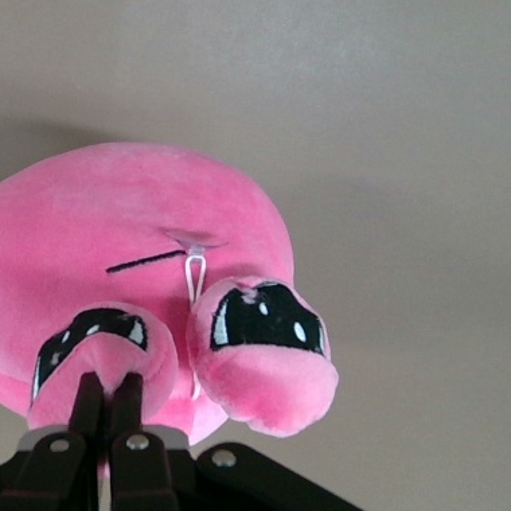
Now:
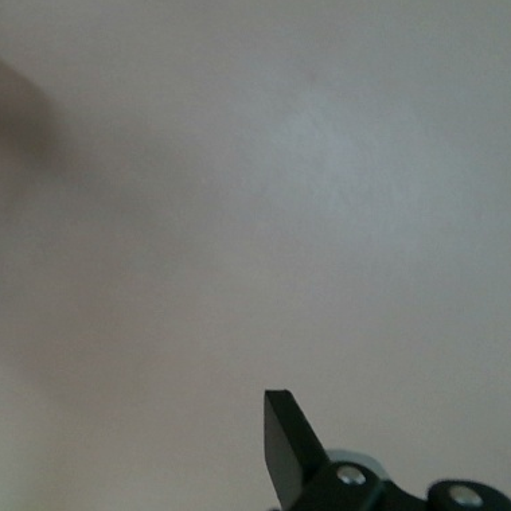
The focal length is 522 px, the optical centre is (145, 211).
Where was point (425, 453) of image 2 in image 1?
[396, 262]
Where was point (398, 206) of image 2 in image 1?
[275, 34]
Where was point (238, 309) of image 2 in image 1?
hidden
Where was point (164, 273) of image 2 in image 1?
hidden
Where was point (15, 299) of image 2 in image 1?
out of view
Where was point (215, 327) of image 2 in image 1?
hidden
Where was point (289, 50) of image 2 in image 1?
out of view
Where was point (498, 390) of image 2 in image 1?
[440, 175]
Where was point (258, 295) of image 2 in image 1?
hidden
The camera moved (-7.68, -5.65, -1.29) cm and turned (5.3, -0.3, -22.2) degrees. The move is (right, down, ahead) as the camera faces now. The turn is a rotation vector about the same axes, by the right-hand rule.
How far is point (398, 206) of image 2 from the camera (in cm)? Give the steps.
Same point in image 1: (275, 34)
Lens distortion: small
With the camera's turn undone = (275, 34) rotated by (-5.3, 0.3, 22.2) degrees = (322, 146)
Parallax in x = 322 - 398 = -76 px
Pixels from centre = 322 - 145 = 177 px
Depth = (focal length * move right - pixels from centre * move ahead) / parallax = (522 * (-7.68) - 177 * (-1.29)) / (-76) = (-4008.96 - (-228.33)) / (-76) = -3780.63 / (-76) = 49.7 cm
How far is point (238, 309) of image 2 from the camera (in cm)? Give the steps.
Same point in image 1: hidden, so can't triangulate
Depth ≈ 52.8 cm
